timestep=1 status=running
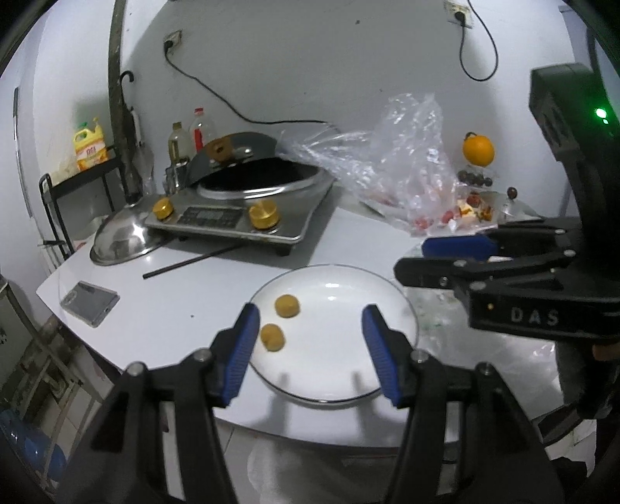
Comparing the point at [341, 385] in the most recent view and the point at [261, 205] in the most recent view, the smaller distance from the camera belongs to the point at [341, 385] in the most recent view.
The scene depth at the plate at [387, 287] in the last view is 26.5 cm.
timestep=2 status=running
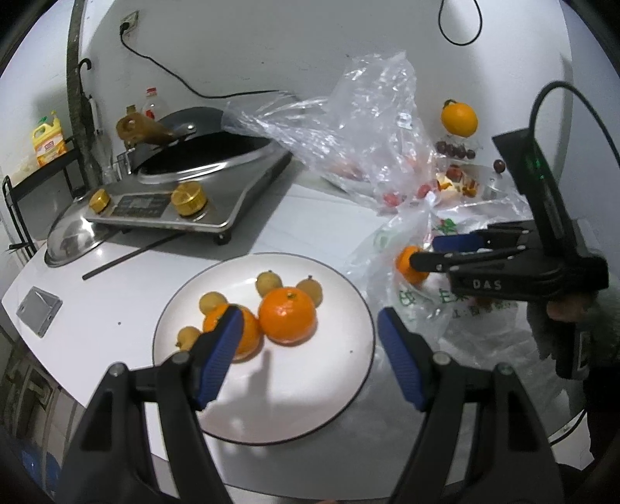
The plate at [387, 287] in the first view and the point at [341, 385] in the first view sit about 12.7 cm from each other.
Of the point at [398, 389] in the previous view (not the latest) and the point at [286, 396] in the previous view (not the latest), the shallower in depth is the point at [398, 389] in the previous view (not the latest).
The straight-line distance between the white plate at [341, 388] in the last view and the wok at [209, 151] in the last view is 38.0 cm.
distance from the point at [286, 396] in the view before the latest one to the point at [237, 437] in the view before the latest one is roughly 75.3 cm
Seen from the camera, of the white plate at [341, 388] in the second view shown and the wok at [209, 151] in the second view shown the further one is the wok.
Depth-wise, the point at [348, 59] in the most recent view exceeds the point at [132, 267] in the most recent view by 19.6 cm.
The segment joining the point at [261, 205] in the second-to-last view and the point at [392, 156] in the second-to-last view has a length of 24.6 cm.
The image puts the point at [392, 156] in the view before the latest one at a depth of 38.0 cm.
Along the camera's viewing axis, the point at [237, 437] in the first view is 63.8 cm out.
